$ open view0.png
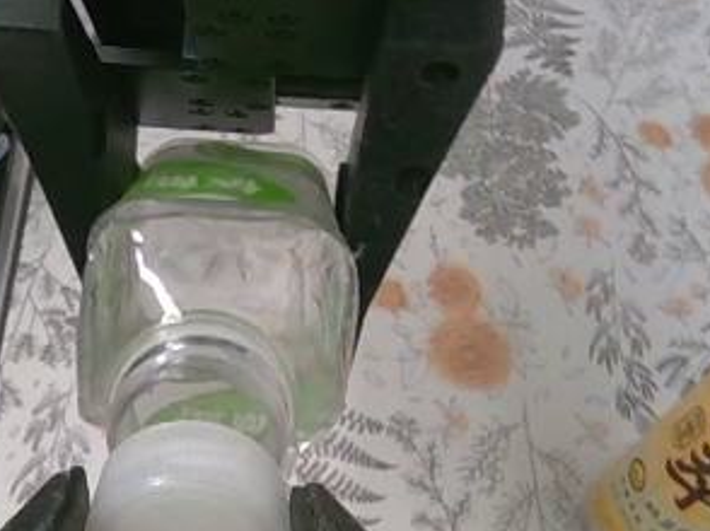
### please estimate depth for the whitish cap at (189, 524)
Estimated at 14.3 centimeters.

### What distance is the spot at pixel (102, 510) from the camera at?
Depth: 14.1 centimeters.

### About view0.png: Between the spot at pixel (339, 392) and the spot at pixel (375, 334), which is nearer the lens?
It looks like the spot at pixel (339, 392) is nearer.

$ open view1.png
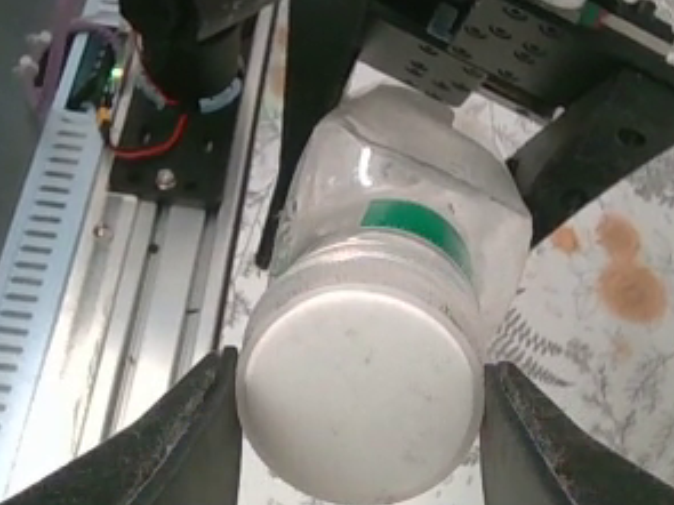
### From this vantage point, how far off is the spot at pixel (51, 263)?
I'd say 53.5 centimeters.

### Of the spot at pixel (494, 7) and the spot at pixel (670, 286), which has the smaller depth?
It's the spot at pixel (494, 7).

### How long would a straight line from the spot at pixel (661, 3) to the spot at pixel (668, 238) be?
Somewhere around 23.5 centimeters.

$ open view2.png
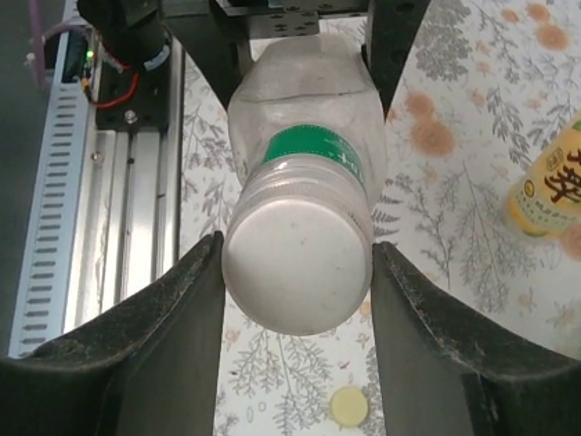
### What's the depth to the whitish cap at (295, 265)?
Looks like 14.0 centimeters.

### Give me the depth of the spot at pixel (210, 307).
12.2 centimeters, roughly.

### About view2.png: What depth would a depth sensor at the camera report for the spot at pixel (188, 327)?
Depth: 10.0 centimeters.

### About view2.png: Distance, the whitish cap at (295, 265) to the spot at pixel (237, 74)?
13.3 centimeters

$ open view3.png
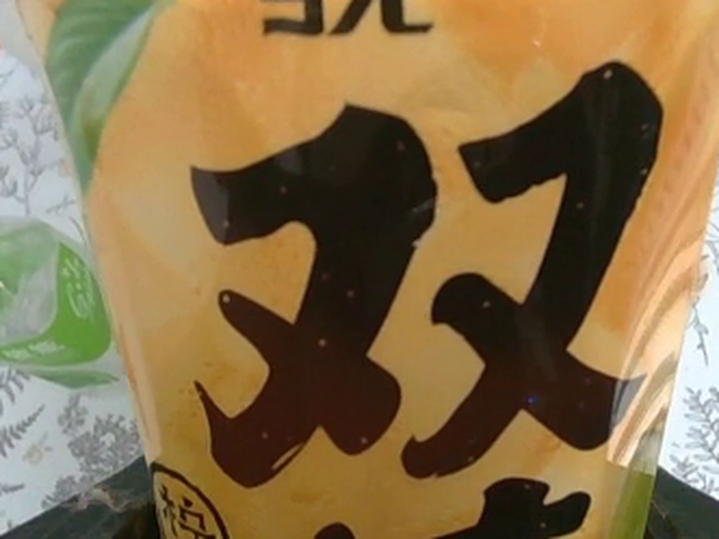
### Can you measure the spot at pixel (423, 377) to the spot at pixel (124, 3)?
Somewhere around 3.2 centimeters.

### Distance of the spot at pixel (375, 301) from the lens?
That's 6.0 centimeters.

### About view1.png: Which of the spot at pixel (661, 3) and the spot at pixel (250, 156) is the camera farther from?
The spot at pixel (661, 3), I'd say.

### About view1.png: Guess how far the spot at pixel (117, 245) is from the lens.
The depth is 54.7 centimeters.

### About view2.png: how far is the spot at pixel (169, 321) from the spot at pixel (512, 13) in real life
I'd say 67.2 centimeters.

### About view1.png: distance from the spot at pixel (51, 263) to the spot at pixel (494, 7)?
Around 38.0 centimeters.

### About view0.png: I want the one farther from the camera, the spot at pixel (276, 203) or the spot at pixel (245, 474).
The spot at pixel (276, 203) is farther.

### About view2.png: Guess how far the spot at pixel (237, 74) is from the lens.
It's 24.5 centimeters away.

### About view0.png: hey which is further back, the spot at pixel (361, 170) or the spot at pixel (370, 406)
The more distant is the spot at pixel (370, 406).

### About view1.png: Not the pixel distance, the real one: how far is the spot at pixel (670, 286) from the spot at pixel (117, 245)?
About 35.2 centimeters apart.

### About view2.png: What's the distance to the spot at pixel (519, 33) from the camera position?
Looks like 62.2 centimeters.

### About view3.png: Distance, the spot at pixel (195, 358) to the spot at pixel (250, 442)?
Roughly 0.8 centimeters.

